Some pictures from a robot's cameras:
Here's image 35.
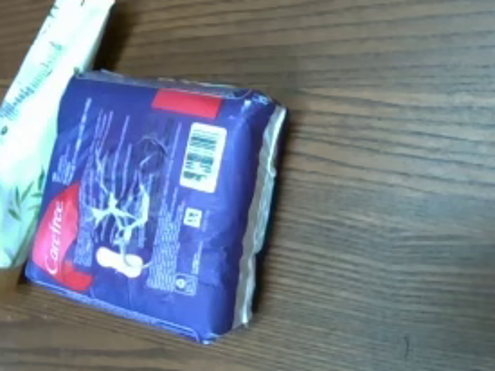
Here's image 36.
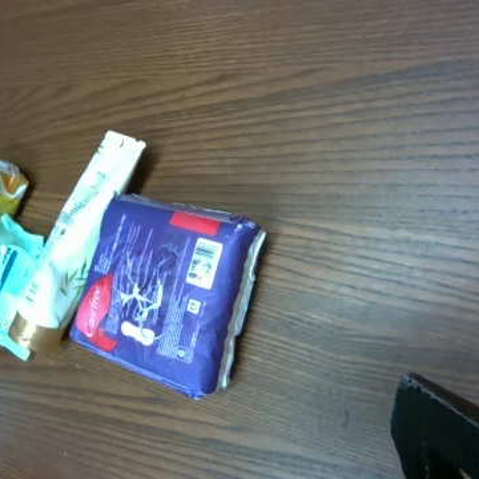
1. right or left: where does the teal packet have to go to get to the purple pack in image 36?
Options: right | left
right
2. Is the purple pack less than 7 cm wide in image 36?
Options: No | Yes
No
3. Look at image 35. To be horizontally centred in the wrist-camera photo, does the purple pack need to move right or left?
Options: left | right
right
